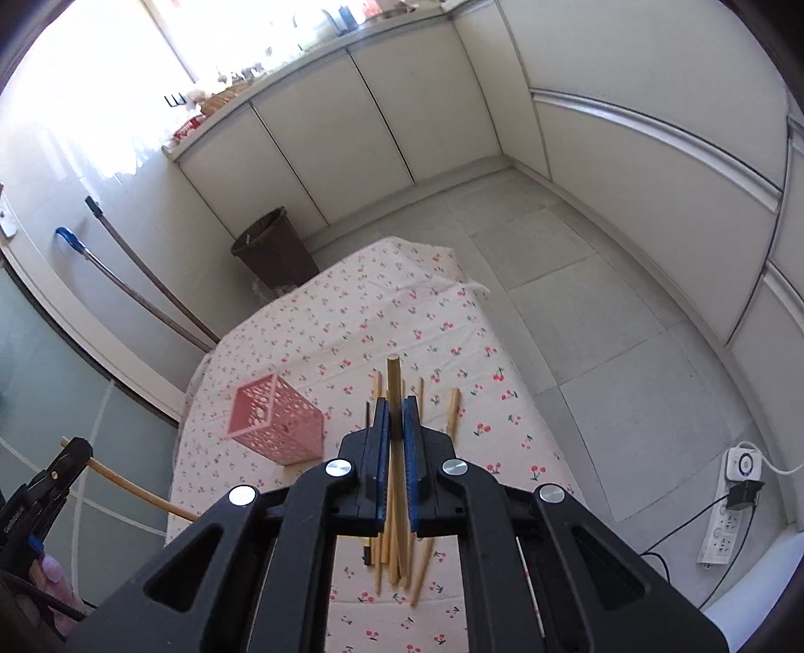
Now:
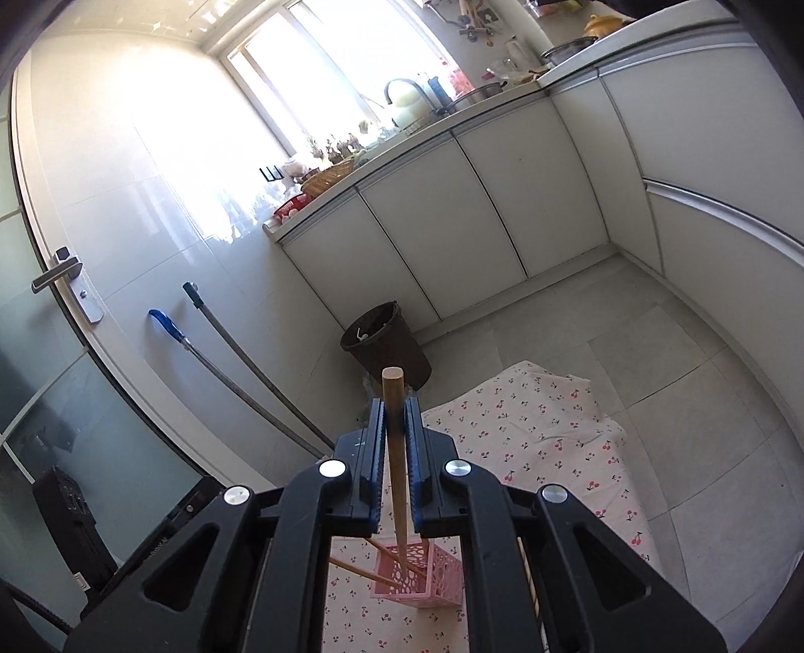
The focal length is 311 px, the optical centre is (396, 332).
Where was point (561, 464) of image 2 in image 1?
[414, 310]
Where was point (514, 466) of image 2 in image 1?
[368, 315]
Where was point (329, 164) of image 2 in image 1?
[230, 85]
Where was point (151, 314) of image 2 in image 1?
[58, 232]
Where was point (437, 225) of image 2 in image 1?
[325, 133]
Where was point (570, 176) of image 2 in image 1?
[463, 90]
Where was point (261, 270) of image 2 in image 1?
[158, 187]
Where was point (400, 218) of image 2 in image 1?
[290, 128]
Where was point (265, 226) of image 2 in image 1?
[164, 147]
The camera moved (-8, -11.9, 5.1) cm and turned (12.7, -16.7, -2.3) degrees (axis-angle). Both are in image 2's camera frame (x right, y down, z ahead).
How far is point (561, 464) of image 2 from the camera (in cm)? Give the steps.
Match in image 1: (414, 310)
Lens distortion: too large to triangulate
Depth ≈ 36.5 cm
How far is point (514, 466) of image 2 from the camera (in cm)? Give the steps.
Match in image 1: (368, 315)
Lens distortion: too large to triangulate
Depth ≈ 40.2 cm
